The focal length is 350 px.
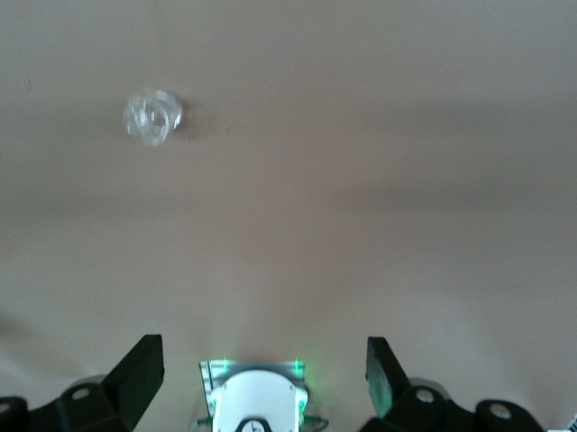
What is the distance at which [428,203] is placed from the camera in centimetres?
49.3

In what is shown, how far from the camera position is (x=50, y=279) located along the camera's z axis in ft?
1.833

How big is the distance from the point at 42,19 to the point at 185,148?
0.202 meters

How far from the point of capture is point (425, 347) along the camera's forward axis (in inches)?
25.02

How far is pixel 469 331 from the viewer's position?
616mm

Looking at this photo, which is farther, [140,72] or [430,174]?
[430,174]

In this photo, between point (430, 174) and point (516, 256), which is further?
point (516, 256)

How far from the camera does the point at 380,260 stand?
0.541m

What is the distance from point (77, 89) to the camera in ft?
1.374

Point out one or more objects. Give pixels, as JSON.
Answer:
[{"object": "small clear glass", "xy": [151, 117]}]

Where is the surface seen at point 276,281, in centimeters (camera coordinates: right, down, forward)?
(-2.3, 10.2, 56.0)

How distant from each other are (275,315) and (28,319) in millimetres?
430

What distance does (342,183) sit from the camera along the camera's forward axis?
47.8 cm

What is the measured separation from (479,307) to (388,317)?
0.505ft

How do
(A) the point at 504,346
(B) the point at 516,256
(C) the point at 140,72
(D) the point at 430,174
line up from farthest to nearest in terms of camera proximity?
(A) the point at 504,346 → (B) the point at 516,256 → (D) the point at 430,174 → (C) the point at 140,72

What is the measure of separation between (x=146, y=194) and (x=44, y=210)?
155 mm

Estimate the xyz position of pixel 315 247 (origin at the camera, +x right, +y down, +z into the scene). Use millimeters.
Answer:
(38, 46, 529)

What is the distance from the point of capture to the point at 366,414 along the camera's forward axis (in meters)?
0.732
